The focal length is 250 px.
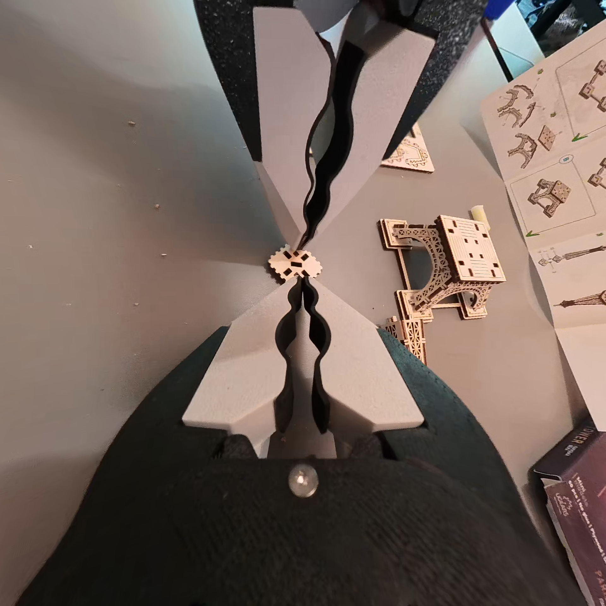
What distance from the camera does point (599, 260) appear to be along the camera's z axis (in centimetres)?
22.5

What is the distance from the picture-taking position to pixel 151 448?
0.058 metres

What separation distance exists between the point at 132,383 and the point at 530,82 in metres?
0.415

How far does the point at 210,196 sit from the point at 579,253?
32.2 centimetres

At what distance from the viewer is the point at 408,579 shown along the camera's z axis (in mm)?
39

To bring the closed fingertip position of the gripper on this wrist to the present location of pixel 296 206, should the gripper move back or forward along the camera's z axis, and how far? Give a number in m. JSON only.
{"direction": "back", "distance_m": 0.031}

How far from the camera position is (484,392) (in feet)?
0.615

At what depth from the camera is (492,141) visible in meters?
0.280

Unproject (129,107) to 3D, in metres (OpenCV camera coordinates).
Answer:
(-0.107, -0.120, 0.157)

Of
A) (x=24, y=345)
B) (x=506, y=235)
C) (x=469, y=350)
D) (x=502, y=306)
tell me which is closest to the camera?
(x=24, y=345)

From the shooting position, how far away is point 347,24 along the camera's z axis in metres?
0.098

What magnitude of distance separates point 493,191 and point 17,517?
1.351ft

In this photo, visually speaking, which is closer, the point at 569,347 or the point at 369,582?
the point at 369,582

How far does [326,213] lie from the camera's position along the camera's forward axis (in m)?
0.130

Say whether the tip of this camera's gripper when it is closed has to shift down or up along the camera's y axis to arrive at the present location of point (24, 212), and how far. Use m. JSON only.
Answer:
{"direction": "up", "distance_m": 0.029}

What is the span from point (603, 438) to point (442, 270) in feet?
0.595

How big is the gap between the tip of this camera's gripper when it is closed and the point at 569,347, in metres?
0.255

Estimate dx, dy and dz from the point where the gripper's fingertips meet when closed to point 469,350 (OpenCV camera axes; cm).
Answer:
(12.7, 5.1, 4.2)

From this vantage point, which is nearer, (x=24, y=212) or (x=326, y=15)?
(x=326, y=15)

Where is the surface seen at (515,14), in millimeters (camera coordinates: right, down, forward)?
(410, -558, 491)

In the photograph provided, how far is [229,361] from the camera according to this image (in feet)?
0.264

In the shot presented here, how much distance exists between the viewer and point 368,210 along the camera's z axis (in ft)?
0.662

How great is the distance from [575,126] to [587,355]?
0.707ft

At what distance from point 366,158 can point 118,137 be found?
14.5cm

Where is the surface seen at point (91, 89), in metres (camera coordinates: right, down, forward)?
(-0.126, -0.127, 0.152)

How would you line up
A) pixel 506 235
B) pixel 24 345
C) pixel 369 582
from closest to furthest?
1. pixel 369 582
2. pixel 24 345
3. pixel 506 235

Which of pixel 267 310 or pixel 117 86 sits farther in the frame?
pixel 117 86
